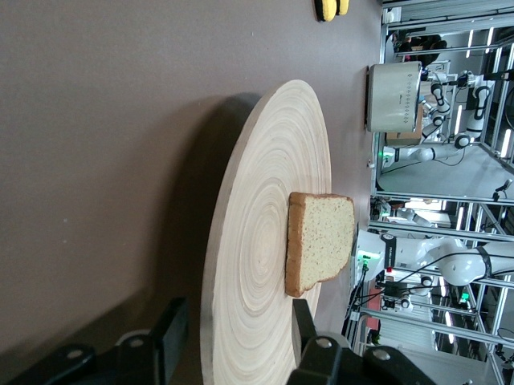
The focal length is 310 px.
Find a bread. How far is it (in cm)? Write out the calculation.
Position in the image: (322, 220)
Opposite edges: (318, 281), (323, 195)
Apparent span = √((323 - 318)² + (281 - 195)²) = 86 px
Real span ≈ 10.2 cm
Depth = focal length × real span / apparent span = 310 × 10.2 / 86 = 36.8 cm
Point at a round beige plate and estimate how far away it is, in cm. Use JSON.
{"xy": [281, 156], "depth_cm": 28.8}
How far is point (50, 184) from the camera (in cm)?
11.8
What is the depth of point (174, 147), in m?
0.184
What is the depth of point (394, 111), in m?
1.118
